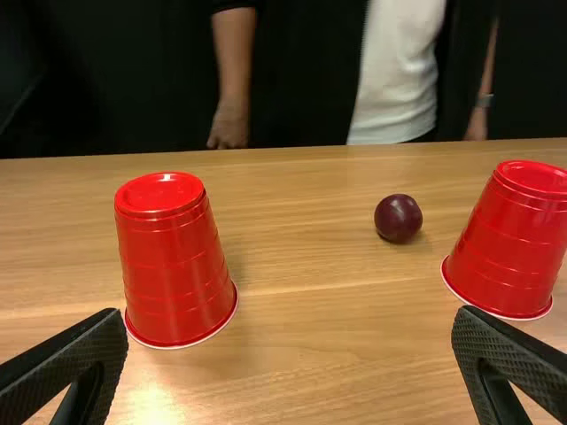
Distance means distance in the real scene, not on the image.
Say how far point <13, 98> is from point <138, 342>.
Answer: 0.551m
Estimate how far from the lens point <173, 346> is.
Answer: 0.265m
Quick one: depth of point <144, 119>?
Answer: 0.660m
